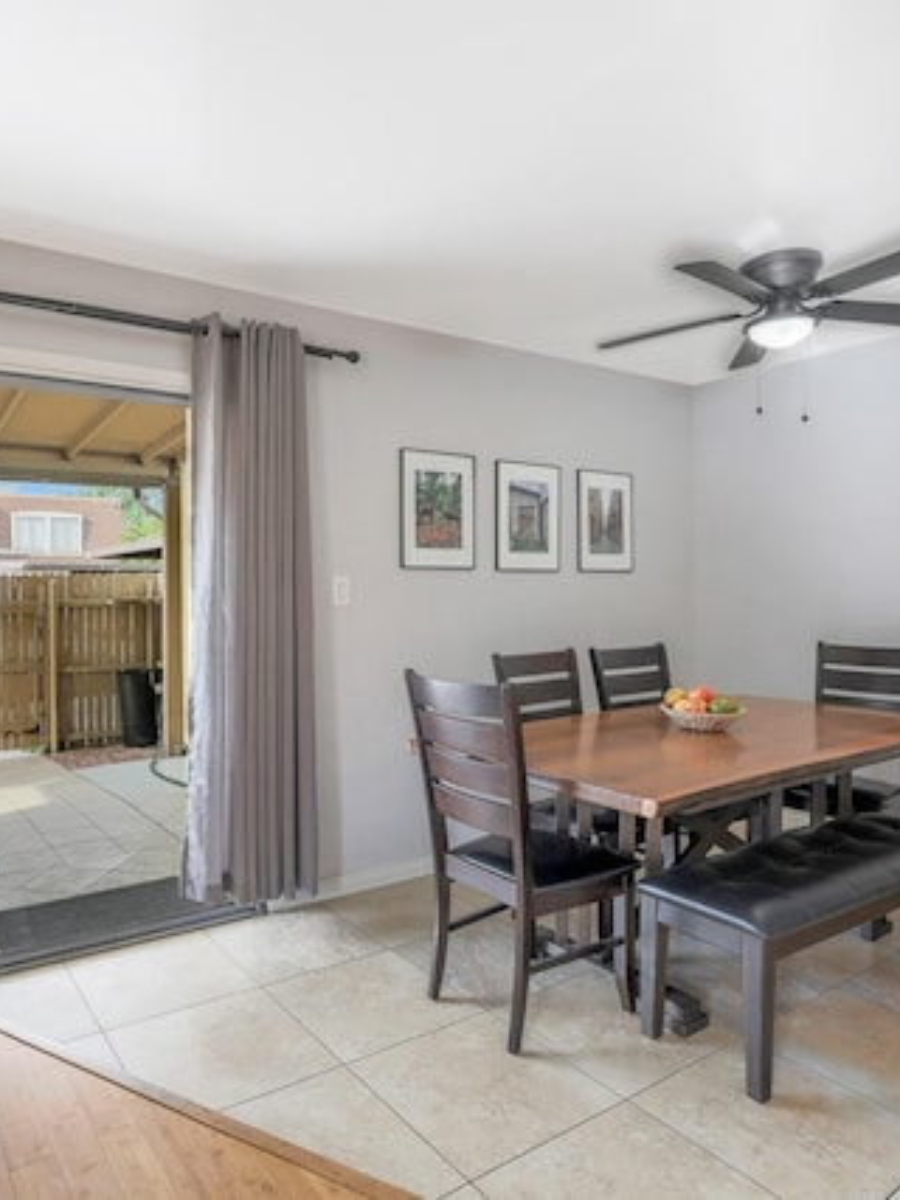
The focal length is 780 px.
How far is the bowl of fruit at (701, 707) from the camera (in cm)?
265.6
